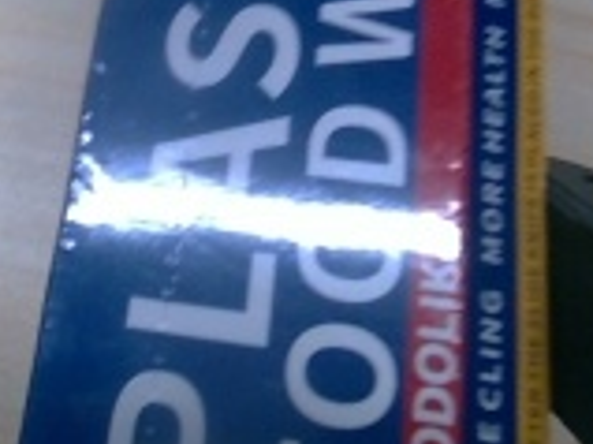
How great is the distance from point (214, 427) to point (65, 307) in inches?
0.71

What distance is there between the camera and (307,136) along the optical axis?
0.276 ft

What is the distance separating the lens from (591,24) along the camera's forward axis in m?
0.160

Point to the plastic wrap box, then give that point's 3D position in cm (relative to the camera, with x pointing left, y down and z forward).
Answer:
[307,166], at (-0.1, -0.6, 8.3)

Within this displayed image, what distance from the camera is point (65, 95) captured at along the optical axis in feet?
0.442

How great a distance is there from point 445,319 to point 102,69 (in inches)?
1.66

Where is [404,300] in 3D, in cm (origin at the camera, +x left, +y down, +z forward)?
(-1.0, 0.7, 8.2)

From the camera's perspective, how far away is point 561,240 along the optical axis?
8.7 centimetres

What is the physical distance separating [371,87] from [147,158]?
24 mm

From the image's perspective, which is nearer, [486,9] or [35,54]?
[486,9]

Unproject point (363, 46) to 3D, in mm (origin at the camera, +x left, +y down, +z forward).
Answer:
(-7, -19, 87)

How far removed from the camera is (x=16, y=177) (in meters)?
0.130

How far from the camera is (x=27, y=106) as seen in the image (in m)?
0.133

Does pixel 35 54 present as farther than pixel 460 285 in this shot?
Yes

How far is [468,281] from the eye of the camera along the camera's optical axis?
0.083 m

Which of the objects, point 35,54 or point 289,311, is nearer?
point 289,311

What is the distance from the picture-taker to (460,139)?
0.284ft
